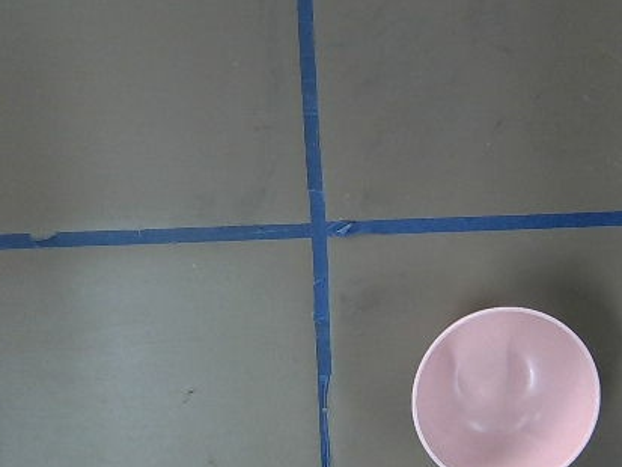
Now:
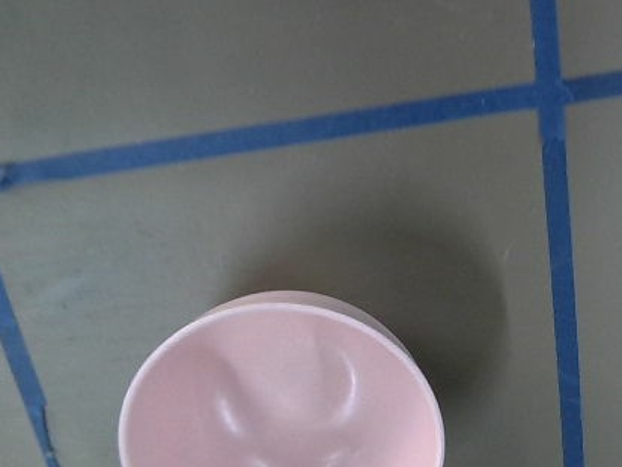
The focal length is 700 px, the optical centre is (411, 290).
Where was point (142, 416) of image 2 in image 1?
[420, 373]
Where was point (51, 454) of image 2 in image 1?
[325, 410]
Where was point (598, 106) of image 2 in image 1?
out of view
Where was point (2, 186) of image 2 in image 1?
[346, 233]
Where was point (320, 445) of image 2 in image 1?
[497, 422]
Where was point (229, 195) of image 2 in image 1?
[473, 254]
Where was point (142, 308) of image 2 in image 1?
[406, 318]
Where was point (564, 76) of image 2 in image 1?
out of view
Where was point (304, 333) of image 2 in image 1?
[503, 344]
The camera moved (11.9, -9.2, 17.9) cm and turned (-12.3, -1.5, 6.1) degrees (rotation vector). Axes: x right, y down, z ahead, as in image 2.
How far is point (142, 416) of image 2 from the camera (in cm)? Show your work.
Same point in image 1: (420, 373)
Lens distortion: small
Corrected for the turn = (420, 373) rotated by (12.3, 1.5, -6.1) degrees = (439, 220)
Shift in x = 439 - 142 = 297 px
Pixels from centre = 439 - 411 = 28 px
Depth = (focal length × move right - pixels from centre × move ahead) / shift = (700 × 11.9 - 28 × 17.9) / 297 = (8330 - 501.2) / 297 = 7828.8 / 297 = 26.4 cm
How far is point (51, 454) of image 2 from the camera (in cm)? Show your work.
Same point in image 1: (325, 410)
Lens distortion: small
Corrected for the turn = (325, 410) rotated by (12.3, 1.5, -6.1) degrees = (350, 266)
Shift in x = 350 - 51 = 299 px
Pixels from centre = 350 - 411 = -61 px
Depth = (focal length × move right - pixels from centre × move ahead) / shift = (700 × 11.9 - (-61) × 17.9) / 299 = (8330 - (-1091.9)) / 299 = 9421.9 / 299 = 31.5 cm
